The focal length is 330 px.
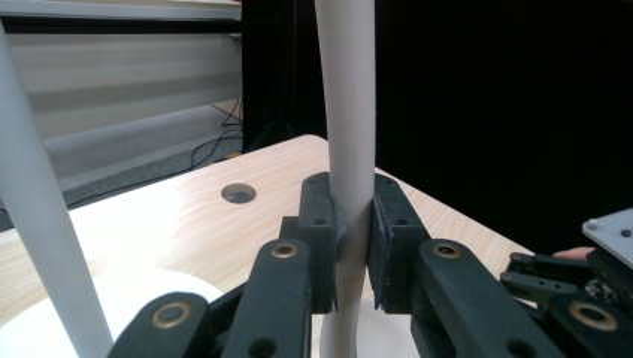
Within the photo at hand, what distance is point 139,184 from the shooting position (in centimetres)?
150.3

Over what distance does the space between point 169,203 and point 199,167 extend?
1.333 metres

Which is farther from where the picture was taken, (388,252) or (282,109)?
(282,109)

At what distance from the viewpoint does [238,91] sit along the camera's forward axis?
5.772ft

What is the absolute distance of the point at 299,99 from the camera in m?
1.457

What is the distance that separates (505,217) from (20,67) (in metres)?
1.646

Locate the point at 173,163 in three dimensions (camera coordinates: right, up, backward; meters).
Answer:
(-0.743, 0.083, -1.683)

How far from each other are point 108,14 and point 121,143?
0.735 meters

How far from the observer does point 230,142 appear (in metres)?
1.946

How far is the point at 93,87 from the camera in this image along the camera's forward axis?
3.934ft

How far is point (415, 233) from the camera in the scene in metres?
0.077

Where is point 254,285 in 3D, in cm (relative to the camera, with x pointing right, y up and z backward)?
(-1.2, -2.0, -6.1)

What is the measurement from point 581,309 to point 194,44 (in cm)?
162.5

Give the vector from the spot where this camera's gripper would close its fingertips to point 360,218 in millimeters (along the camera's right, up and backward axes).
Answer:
(3, -4, 23)

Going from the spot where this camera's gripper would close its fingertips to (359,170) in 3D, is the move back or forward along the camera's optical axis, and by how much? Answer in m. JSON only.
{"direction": "back", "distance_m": 0.029}

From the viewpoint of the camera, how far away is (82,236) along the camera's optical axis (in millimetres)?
355

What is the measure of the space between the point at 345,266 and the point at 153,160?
1797mm

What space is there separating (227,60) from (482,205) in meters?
1.324

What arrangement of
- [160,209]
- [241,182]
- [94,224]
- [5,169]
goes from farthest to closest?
[241,182]
[160,209]
[94,224]
[5,169]

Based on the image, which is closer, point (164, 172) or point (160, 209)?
point (160, 209)

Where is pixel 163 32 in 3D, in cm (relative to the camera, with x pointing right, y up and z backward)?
(-47.9, 46.1, -100.6)

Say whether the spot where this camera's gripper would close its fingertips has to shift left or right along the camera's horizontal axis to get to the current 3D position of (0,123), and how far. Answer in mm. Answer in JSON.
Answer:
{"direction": "left", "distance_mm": 124}

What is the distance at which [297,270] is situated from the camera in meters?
0.065

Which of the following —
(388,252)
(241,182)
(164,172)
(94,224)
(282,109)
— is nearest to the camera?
(388,252)

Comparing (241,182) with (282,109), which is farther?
(282,109)

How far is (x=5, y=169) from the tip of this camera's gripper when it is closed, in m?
0.131

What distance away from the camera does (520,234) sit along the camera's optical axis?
1078 mm
